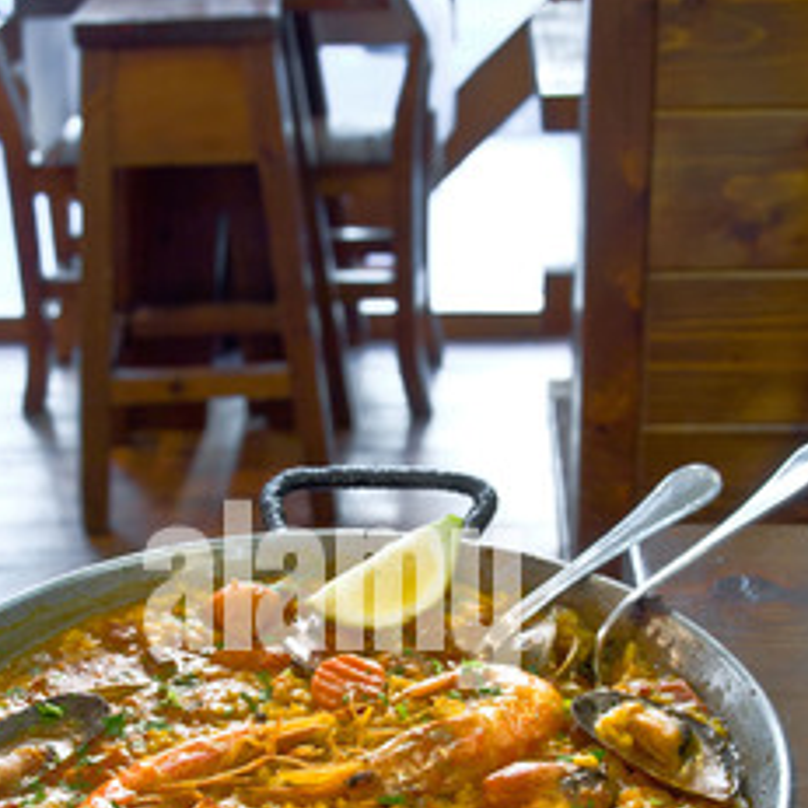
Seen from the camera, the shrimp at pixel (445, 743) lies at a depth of 93.5 centimeters.
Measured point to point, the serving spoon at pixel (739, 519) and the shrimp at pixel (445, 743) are 17.9 centimeters apart.
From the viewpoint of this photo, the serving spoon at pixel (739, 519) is 103.0 centimeters away.
